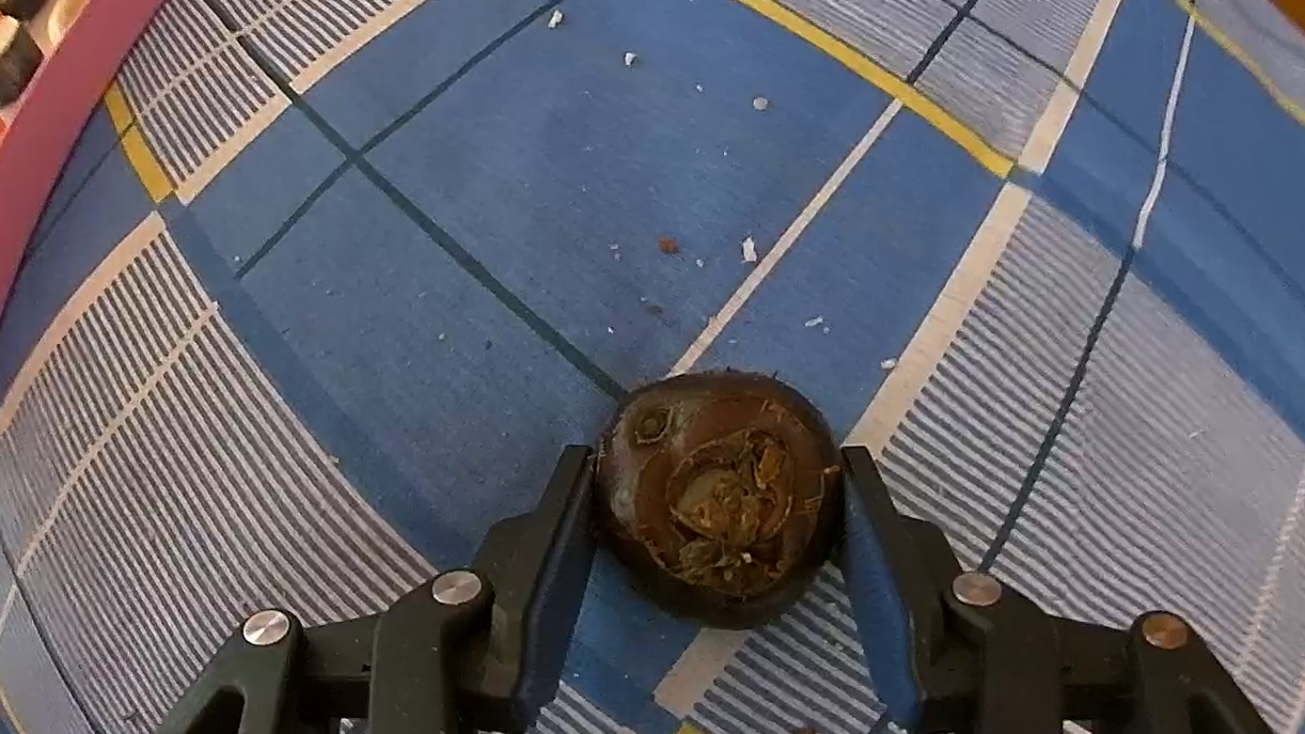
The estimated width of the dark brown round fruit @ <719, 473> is 0.04 metres.
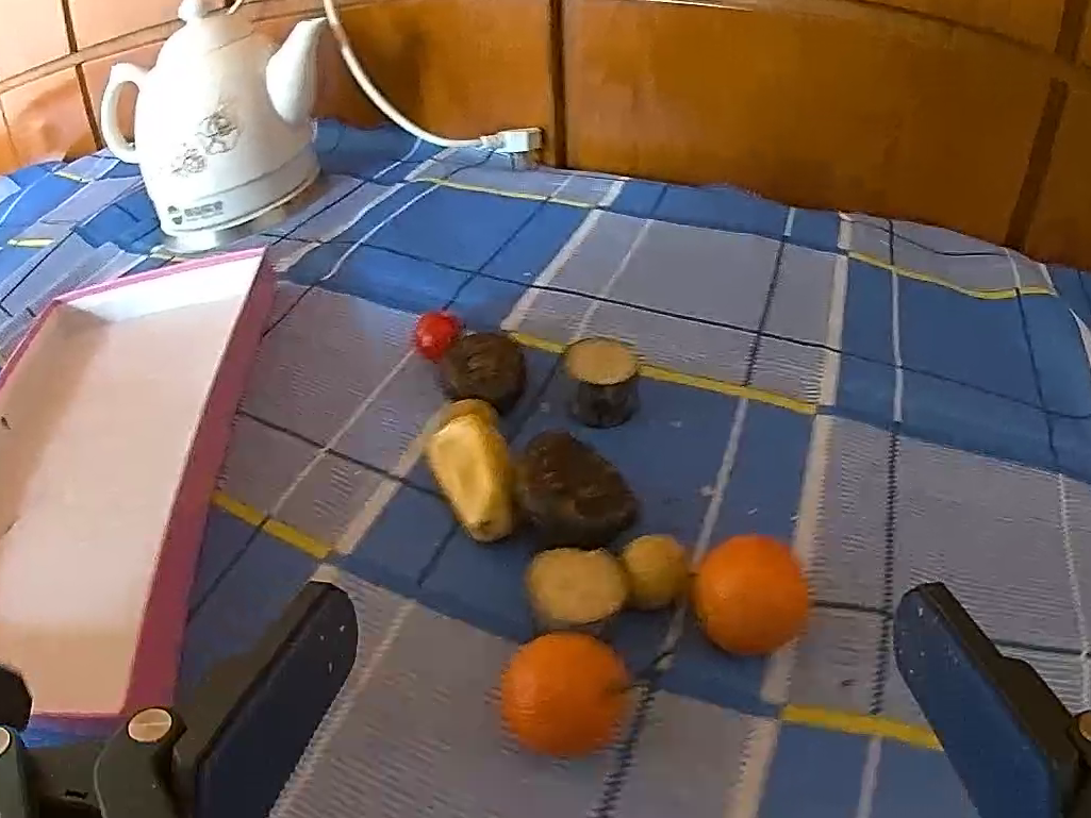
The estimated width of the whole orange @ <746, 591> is 0.04 metres.
